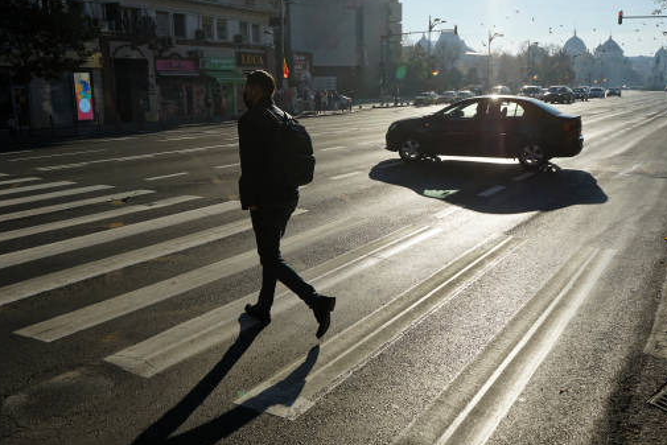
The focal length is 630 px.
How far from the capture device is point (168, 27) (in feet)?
140

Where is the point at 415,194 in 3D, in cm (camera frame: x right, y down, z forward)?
(145, -49, 1110)

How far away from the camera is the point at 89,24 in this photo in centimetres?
3556

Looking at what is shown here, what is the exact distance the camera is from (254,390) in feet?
13.2

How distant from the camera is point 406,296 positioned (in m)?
5.79

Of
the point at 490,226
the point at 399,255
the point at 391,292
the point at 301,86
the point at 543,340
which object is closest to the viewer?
the point at 543,340

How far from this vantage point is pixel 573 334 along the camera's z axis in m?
4.90

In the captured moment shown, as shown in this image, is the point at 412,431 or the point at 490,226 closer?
the point at 412,431

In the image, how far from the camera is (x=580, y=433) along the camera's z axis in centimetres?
353

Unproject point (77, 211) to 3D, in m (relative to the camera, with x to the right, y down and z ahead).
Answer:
(-3.92, -0.16, 9.54)

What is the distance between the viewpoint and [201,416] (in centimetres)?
371

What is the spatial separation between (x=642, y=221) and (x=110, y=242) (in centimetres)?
727

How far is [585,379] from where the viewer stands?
4166 mm

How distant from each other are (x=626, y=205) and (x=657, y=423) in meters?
7.15

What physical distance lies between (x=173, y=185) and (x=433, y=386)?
29.2 feet

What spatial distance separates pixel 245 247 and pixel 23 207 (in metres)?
4.57

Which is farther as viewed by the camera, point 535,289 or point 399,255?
point 399,255

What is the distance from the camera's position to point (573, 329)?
16.4 feet

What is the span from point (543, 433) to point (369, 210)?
6.37 m

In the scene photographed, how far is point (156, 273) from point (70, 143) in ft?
64.0

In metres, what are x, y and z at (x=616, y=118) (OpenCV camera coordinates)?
(16.44, -6.06, 36.59)

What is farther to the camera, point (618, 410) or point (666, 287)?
point (666, 287)

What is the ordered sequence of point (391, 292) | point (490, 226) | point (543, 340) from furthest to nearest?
1. point (490, 226)
2. point (391, 292)
3. point (543, 340)
